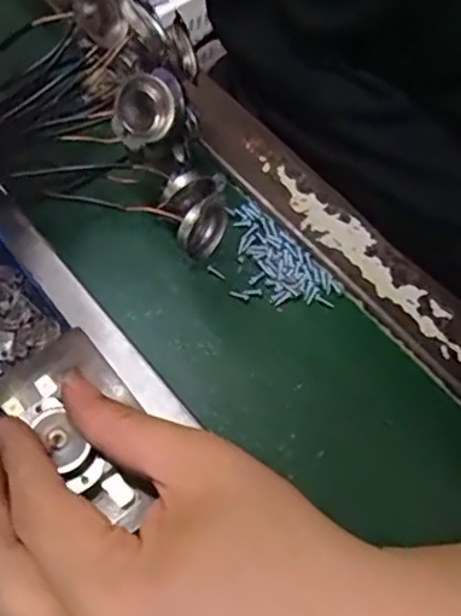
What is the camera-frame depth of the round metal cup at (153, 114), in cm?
29.0
